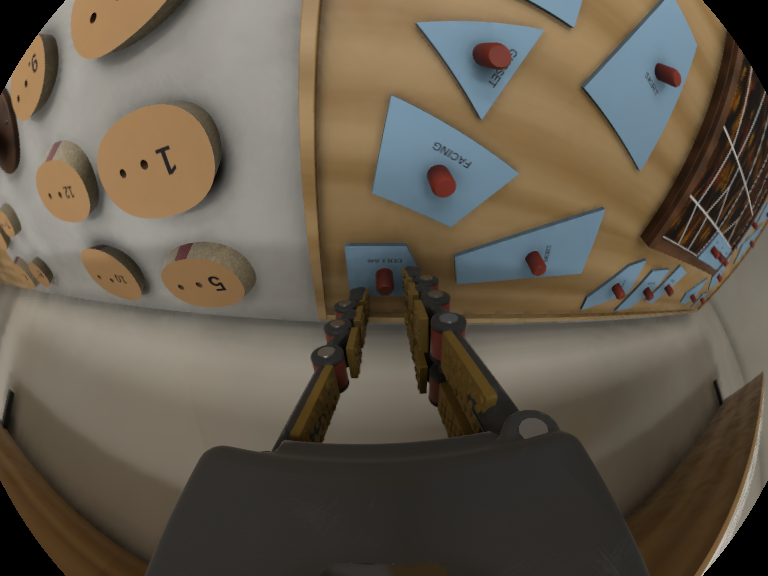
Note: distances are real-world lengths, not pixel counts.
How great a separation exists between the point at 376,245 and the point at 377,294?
0.168ft

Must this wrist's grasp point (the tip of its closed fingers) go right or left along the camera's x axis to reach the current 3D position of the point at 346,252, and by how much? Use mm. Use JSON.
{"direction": "left", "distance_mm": 27}

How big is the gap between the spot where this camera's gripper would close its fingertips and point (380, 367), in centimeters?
10.1

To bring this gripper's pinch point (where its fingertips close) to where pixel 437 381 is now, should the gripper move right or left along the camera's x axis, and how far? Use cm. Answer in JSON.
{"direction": "right", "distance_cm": 2.2}

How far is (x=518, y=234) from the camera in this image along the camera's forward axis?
0.544 ft

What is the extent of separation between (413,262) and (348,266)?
46mm

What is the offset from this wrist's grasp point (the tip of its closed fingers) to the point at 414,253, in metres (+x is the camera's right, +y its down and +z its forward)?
(0.020, -0.038, 0.012)

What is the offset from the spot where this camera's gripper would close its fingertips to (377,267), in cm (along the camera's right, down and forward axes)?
(-0.6, -2.8, 1.6)

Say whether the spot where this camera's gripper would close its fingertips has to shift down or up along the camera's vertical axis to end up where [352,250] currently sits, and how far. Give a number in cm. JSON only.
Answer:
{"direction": "up", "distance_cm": 3.9}

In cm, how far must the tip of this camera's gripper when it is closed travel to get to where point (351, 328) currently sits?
4.4

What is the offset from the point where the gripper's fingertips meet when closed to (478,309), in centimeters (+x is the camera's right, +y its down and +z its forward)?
(9.0, 0.7, 7.2)

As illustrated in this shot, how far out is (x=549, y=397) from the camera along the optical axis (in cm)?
23.5

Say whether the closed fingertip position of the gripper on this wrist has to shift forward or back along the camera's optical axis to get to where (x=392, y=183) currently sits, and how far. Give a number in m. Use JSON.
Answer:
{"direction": "back", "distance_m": 0.035}

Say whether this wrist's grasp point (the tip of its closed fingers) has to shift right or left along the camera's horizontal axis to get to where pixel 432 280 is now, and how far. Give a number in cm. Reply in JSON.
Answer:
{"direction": "right", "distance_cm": 2.6}

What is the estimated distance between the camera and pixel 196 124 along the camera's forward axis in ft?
0.294

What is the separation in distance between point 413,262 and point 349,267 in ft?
0.150

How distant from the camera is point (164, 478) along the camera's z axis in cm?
13.1

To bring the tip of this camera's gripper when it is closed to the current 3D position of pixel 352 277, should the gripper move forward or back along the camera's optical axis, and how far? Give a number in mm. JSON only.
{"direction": "forward", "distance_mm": 23}

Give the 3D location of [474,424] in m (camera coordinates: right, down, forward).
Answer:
(0.027, 0.041, 0.067)

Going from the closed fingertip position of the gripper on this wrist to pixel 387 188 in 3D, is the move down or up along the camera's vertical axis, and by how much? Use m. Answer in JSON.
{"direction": "up", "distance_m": 0.069}
